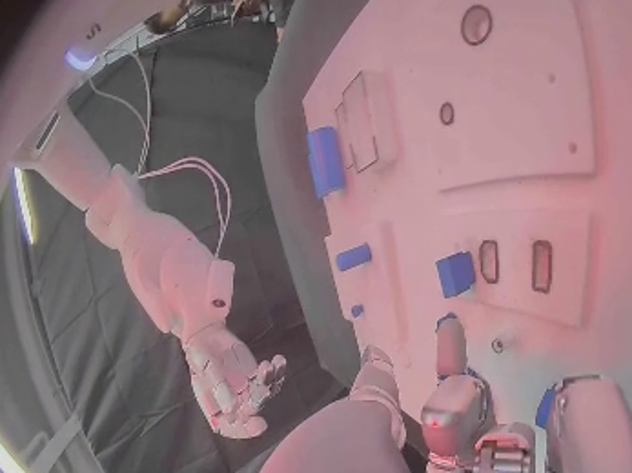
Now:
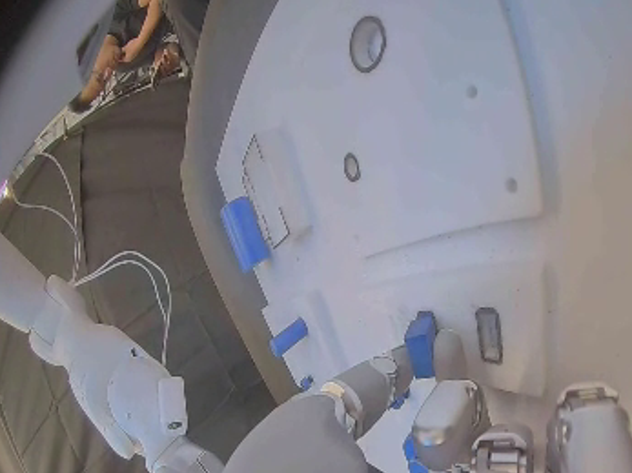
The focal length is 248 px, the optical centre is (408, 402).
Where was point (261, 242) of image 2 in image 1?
[340, 171]
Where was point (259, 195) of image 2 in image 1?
[351, 125]
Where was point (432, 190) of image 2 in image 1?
[511, 141]
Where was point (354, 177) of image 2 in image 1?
[447, 121]
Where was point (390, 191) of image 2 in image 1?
[476, 138]
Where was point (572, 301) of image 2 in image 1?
[611, 247]
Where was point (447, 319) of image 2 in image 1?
[507, 249]
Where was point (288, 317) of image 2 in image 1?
[354, 241]
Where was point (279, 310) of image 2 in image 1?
[345, 237]
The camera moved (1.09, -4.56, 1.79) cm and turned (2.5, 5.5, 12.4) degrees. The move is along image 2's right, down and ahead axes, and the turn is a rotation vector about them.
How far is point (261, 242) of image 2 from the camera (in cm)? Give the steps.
Same point in image 1: (340, 171)
Lens distortion: too large to triangulate
Depth ≈ 21.5 cm
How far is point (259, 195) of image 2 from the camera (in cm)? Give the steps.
Same point in image 1: (351, 125)
Lens distortion: too large to triangulate
Depth ≈ 15.8 cm
